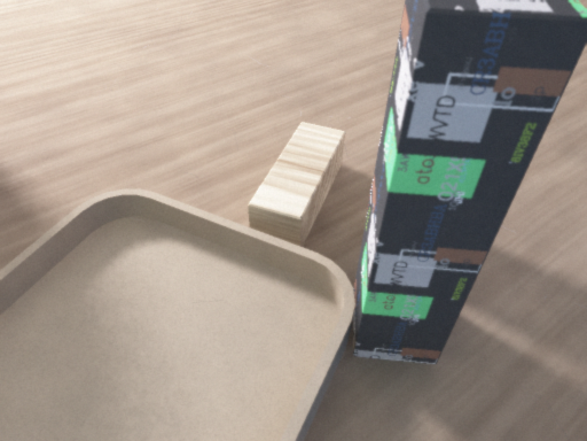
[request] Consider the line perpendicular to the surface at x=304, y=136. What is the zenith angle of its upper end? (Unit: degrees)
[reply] 0
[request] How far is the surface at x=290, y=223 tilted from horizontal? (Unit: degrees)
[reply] 89
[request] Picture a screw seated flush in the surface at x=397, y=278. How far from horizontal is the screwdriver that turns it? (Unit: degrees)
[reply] 0
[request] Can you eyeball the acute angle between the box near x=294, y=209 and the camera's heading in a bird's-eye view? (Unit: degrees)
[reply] 19
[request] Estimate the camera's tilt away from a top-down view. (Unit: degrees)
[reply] 45
